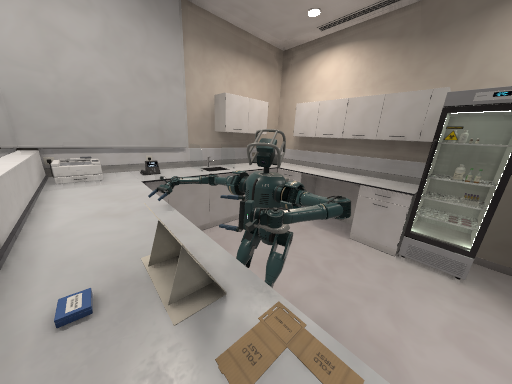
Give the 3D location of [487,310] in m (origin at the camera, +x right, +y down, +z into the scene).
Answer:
(2.180, 1.116, 1.770)

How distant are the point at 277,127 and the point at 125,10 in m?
3.14

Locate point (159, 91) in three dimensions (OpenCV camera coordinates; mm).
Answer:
(-1355, -1411, 2638)

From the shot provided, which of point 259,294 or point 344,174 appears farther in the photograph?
point 344,174

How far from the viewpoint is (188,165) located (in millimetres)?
3243

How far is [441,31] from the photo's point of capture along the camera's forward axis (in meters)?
2.37

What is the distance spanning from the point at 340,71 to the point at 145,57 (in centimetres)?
307.0

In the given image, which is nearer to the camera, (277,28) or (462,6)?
(462,6)

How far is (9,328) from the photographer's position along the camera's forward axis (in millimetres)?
541

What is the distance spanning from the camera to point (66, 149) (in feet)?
7.18

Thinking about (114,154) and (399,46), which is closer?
(114,154)

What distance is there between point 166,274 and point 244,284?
32.5cm

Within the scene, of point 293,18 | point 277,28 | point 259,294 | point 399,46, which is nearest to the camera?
point 259,294

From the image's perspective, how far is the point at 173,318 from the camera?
59.1cm

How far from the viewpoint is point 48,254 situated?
2.828 feet

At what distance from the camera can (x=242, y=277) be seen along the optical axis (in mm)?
781

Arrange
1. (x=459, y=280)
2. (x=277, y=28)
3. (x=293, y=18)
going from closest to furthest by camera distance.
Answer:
(x=459, y=280) → (x=293, y=18) → (x=277, y=28)

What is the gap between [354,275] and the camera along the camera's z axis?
214.5 centimetres

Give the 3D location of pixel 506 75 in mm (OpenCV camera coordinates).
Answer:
(2764, -1285, 2074)

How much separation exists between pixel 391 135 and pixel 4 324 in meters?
3.56

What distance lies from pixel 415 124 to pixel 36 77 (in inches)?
170.02

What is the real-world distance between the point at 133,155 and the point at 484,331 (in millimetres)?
4141

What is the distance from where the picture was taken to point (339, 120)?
3.12 meters
